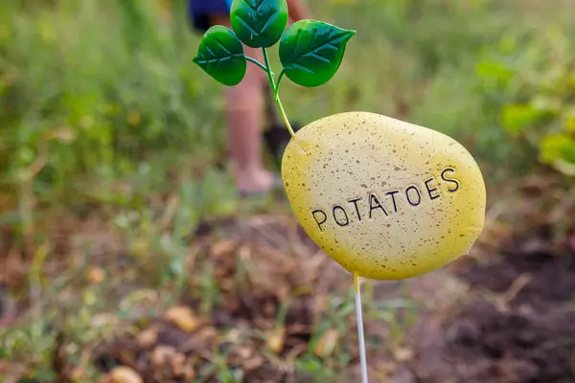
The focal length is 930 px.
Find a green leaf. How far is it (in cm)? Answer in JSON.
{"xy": [312, 52], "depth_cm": 44.9}
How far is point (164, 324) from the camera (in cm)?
67.7
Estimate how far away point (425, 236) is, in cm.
45.9
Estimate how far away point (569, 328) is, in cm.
67.3
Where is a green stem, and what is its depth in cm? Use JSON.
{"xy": [276, 93], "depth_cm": 45.1}
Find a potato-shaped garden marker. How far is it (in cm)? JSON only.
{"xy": [383, 194], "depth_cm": 45.9}
